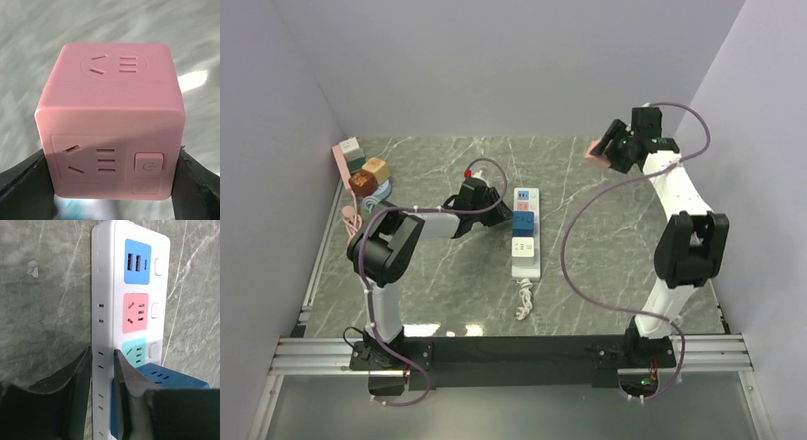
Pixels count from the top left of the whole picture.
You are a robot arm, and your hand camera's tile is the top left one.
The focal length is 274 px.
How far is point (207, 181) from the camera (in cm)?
9.3
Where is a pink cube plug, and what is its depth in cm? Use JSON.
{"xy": [110, 119], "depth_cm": 10.6}
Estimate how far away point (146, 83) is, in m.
0.116
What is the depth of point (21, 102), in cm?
45.8
